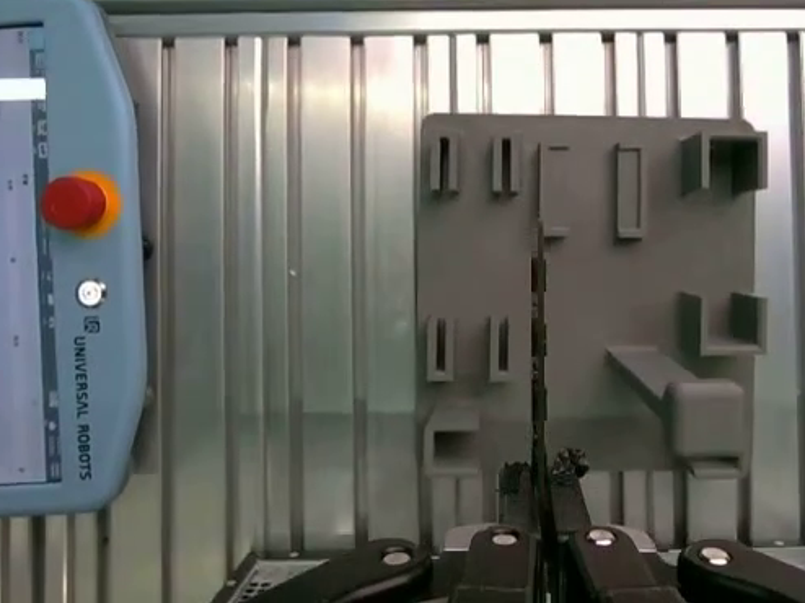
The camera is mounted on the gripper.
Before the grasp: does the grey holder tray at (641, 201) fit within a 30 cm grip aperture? Yes
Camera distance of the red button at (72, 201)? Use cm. The camera is 33.6 cm from the red button at (72, 201).
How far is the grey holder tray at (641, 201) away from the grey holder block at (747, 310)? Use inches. About 3.5 in.
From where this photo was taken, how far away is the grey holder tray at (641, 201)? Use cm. The grey holder tray at (641, 201) sits about 38.5 cm away.
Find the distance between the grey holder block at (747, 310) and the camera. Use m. Depth: 0.375 m.
